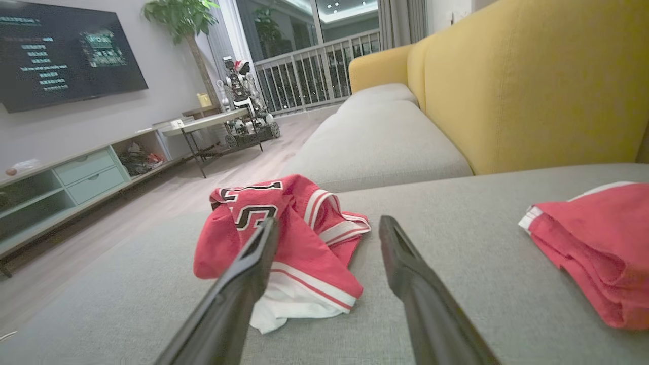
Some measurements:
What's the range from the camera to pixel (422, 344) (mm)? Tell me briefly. 67 mm from the camera.
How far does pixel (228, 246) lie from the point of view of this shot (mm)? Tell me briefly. Pixel (228, 246) sits about 232 mm away.
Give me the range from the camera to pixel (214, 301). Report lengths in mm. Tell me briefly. Estimated at 67 mm.
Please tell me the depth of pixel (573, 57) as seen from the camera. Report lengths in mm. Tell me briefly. 427 mm from the camera.
